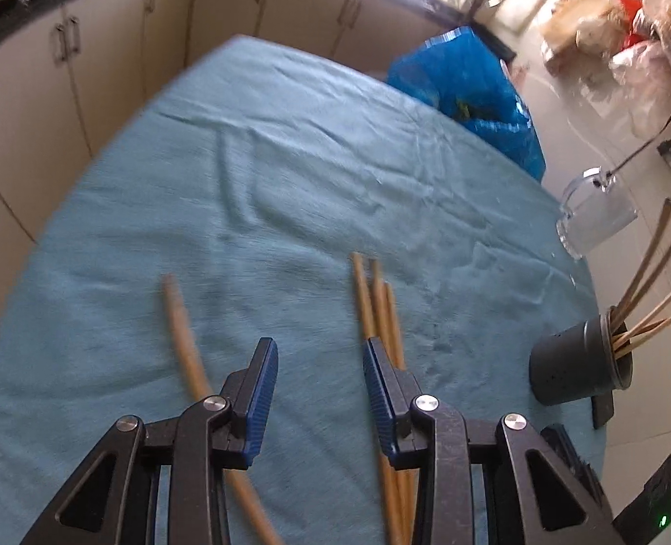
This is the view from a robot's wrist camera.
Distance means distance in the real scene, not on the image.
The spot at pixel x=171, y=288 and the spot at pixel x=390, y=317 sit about 0.151 m from each other.
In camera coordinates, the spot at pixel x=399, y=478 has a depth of 0.162 m.
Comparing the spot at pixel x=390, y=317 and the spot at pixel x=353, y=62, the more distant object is the spot at pixel x=353, y=62.
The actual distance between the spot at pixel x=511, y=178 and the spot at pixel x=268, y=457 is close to 0.487 m.
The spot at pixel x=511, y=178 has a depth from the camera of 0.406 m.
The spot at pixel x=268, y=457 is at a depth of 0.145 m.
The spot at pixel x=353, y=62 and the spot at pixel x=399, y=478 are 1.432 m apart.
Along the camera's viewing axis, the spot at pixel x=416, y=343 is 0.214 m out.
